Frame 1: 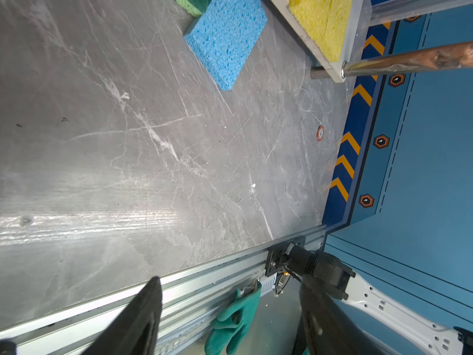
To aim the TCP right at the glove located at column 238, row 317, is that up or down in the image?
Down, as the camera sees it.
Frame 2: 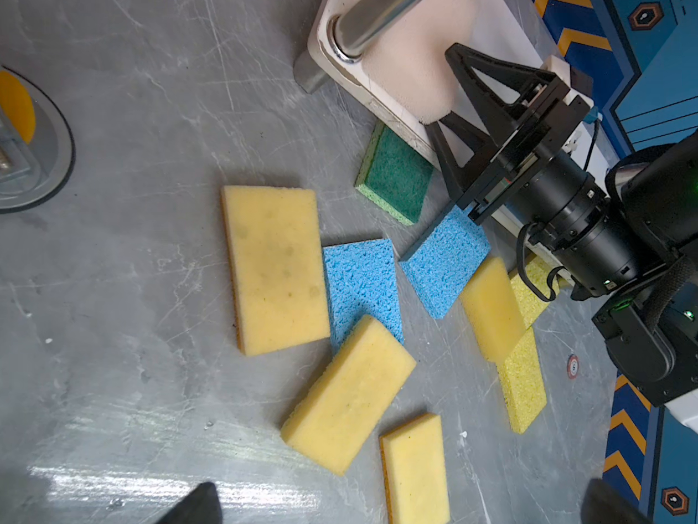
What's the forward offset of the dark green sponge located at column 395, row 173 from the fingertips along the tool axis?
Around 30.4 cm forward.
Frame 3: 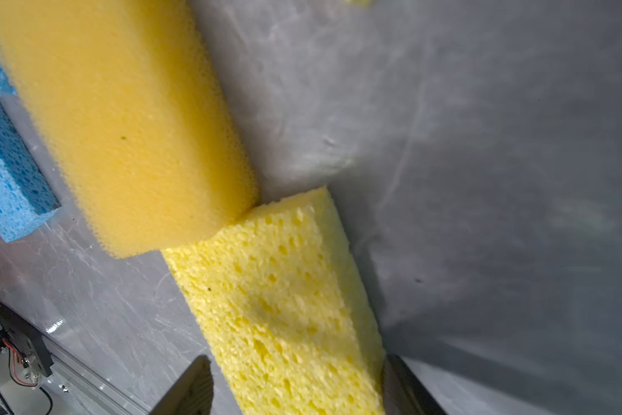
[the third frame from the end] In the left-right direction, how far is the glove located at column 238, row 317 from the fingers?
Maybe 1.5 cm to the right.
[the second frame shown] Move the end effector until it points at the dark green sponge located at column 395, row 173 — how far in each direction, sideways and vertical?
0.3 cm to the left and 2.2 cm up.
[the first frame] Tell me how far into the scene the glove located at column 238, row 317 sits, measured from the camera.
37.1 cm.
